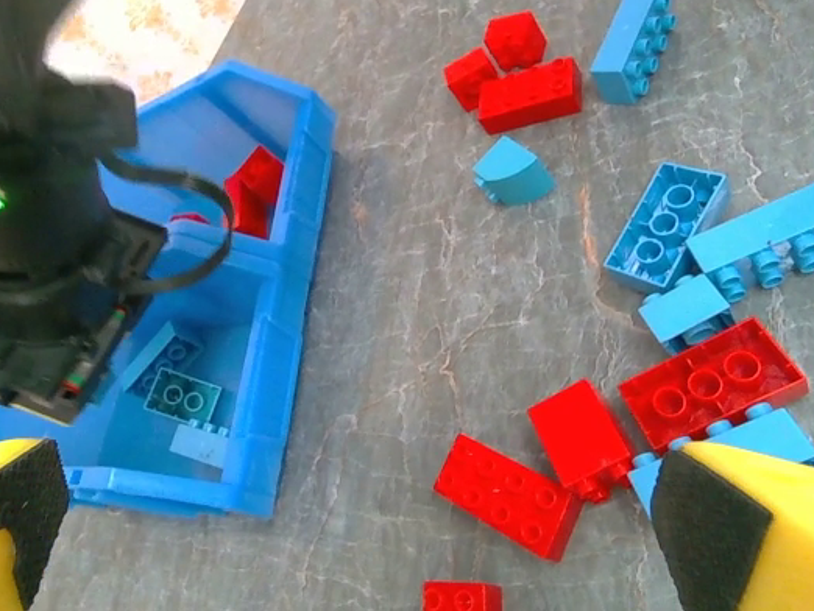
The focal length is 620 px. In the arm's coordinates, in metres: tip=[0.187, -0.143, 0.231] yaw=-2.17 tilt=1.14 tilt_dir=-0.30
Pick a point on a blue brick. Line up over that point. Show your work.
Blue brick: pixel (683, 201)
Spot straight below the gripper: (672, 585)
Gap right in the image ~ 0.054 m
Gap up in the image ~ 0.164 m
Image right, in the arm's axes = (cos(yaw), sin(yaw)) = (cos(-2.17), sin(-2.17)) = (-0.564, -0.826)
Image up, in the arm's axes = (-sin(yaw), cos(yaw)) = (0.826, -0.564)
Move = gap right * image right + gap up * image up = 0.054 * (-0.564, -0.826) + 0.164 * (0.826, -0.564) = (0.105, -0.137) m
New position = tip + move = (0.187, -0.143) + (0.105, -0.137) = (0.292, -0.280) m
Distance to move = sqrt(0.105**2 + (-0.137)**2) = 0.173 m
Already lined up (within 0.02 m)? 0.173 >= 0.02, so no
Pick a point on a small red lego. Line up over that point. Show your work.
Small red lego: pixel (507, 496)
Spot straight below the gripper: (672, 585)
Gap right in the image ~ -0.058 m
Gap up in the image ~ 0.038 m
Image right, in the arm's axes = (cos(yaw), sin(yaw)) = (cos(-2.17), sin(-2.17)) = (-0.564, -0.826)
Image up, in the arm's axes = (-sin(yaw), cos(yaw)) = (0.826, -0.564)
Move = gap right * image right + gap up * image up = -0.058 * (-0.564, -0.826) + 0.038 * (0.826, -0.564) = (0.064, 0.026) m
New position = tip + move = (0.187, -0.143) + (0.064, 0.026) = (0.251, -0.117) m
Distance to move = sqrt(0.064**2 + 0.026**2) = 0.069 m
Already lined up (within 0.02 m)? 0.069 >= 0.02, so no
